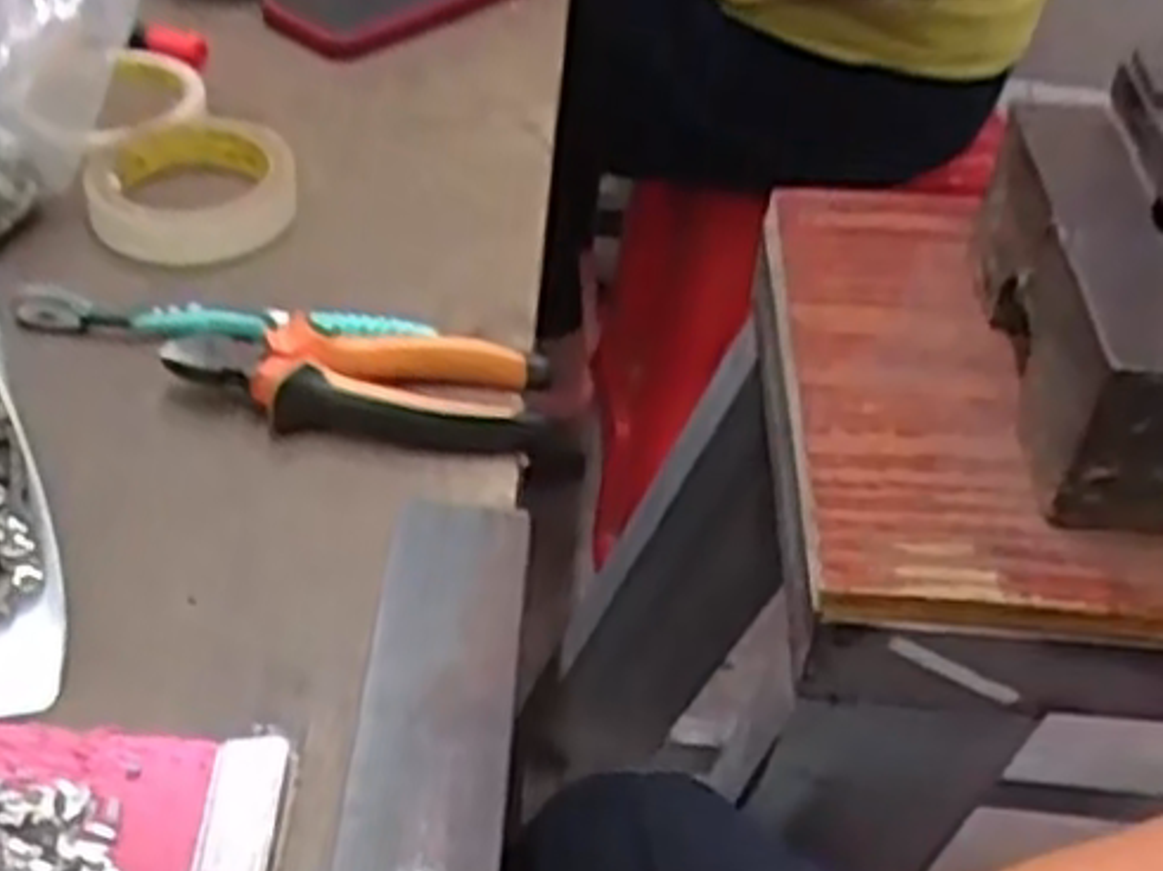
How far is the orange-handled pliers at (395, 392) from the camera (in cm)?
57.9
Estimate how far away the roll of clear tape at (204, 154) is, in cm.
70.0
